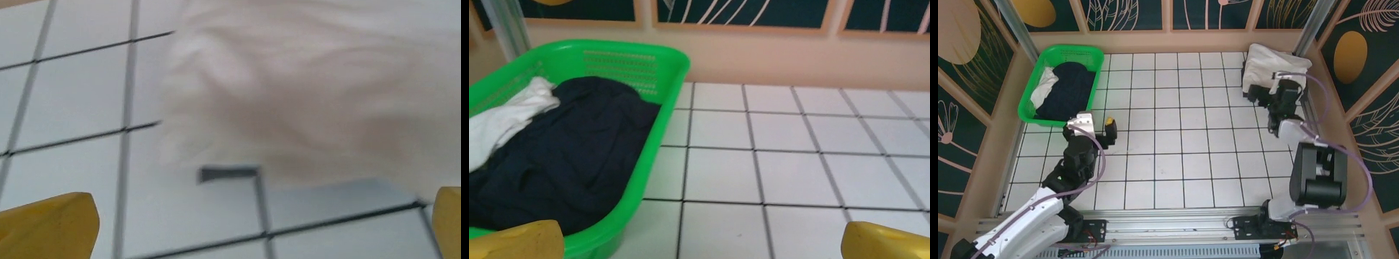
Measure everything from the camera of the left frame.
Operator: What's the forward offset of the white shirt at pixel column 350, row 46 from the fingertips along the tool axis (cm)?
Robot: 11.6 cm
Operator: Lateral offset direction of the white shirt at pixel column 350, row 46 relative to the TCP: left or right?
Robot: right
